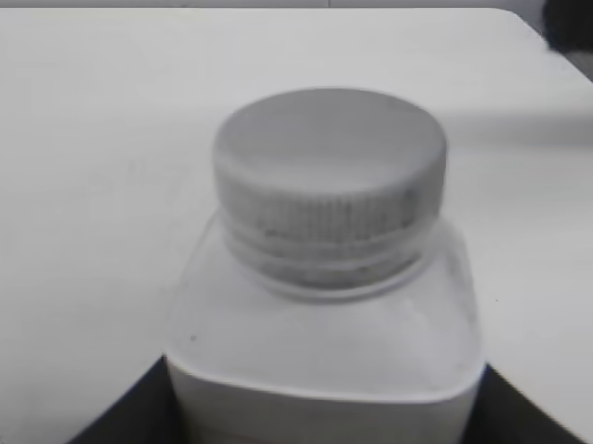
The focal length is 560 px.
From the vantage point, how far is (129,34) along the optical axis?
1.564ft

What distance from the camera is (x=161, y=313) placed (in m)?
0.205

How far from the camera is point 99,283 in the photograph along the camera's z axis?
0.220m

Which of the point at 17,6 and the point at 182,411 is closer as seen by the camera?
the point at 182,411

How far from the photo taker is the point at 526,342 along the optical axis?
7.64 inches

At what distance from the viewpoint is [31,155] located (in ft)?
1.012

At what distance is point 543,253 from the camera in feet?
0.770

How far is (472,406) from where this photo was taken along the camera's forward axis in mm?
94

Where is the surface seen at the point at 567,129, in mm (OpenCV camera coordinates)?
(161, -55, 330)

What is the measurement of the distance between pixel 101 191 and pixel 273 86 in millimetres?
156

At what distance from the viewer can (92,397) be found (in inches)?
6.95

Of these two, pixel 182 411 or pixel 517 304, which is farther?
pixel 517 304

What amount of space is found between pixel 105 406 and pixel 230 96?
9.47 inches

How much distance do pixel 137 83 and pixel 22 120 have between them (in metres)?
0.080

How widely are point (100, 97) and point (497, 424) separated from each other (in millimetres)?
346

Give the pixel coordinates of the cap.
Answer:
(331, 168)

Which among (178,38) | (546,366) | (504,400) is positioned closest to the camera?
(504,400)

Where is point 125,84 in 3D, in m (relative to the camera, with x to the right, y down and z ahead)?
(-0.118, -0.095, 0.388)
